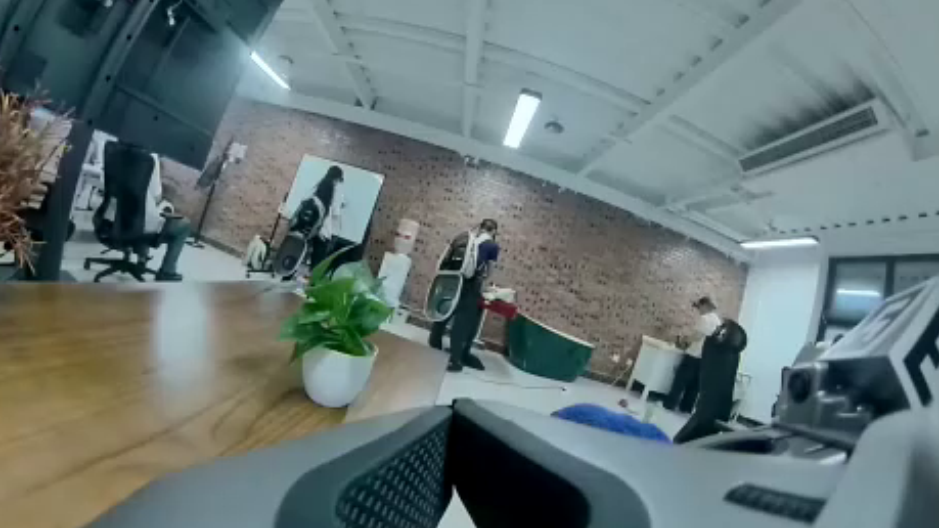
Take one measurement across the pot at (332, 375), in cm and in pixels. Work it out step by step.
Actual size ≈ 8.9 cm
Edge pixels: (303, 379), (371, 374)
Size in the image = √((371 - 303)² + (379 - 374)²) = 68 px
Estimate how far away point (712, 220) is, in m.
3.968
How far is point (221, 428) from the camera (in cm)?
25.2
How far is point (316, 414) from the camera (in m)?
0.349
